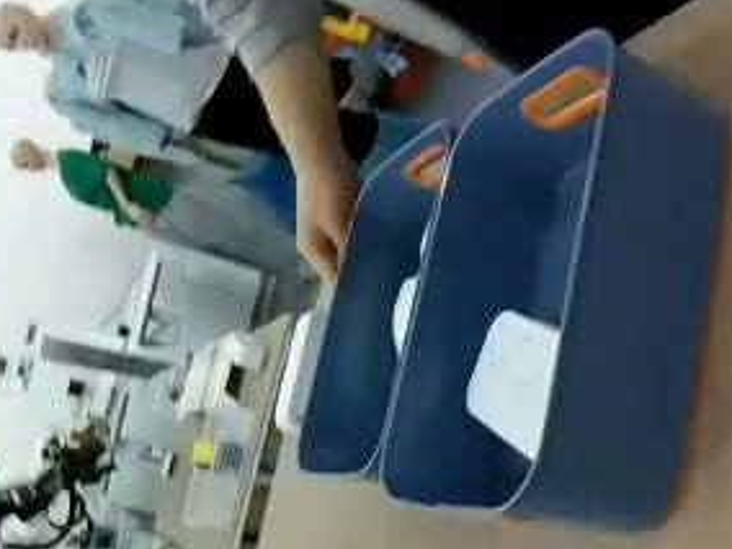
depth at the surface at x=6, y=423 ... 444.6 cm
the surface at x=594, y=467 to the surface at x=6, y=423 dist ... 449.1 cm
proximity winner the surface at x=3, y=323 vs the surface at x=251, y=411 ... the surface at x=251, y=411
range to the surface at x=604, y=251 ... 45.6 cm
